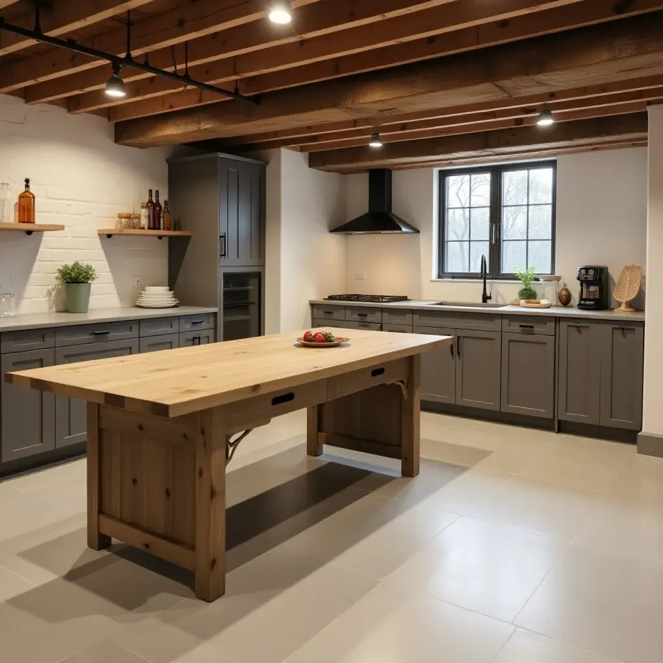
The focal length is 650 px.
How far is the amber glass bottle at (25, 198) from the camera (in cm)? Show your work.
Edges: (26, 178), (26, 223)
Actual size: about 30.9 cm
Size in the image = 223 - 178 = 45 px
Distance = focal length * actual size / size in the image = 650 * 30.9 / 45 = 446.3 cm
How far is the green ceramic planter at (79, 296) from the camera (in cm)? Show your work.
Edges: (77, 283), (77, 313)
Actual size: about 21.5 cm
Size in the image = 313 - 283 = 30 px
Distance = focal length * actual size / size in the image = 650 * 21.5 / 30 = 465.8 cm
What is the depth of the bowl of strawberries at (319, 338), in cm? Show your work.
Edges: (297, 339), (348, 340)
Actual size: about 27.9 cm
Size in the image = sqrt((348 - 297)^2 + (340 - 339)^2) = 51 px
Distance = focal length * actual size / size in the image = 650 * 27.9 / 51 = 355.6 cm
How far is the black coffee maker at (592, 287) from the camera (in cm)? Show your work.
Edges: (592, 265), (592, 310)
Actual size: about 35.2 cm
Size in the image = 310 - 265 = 45 px
Distance = focal length * actual size / size in the image = 650 * 35.2 / 45 = 508.4 cm
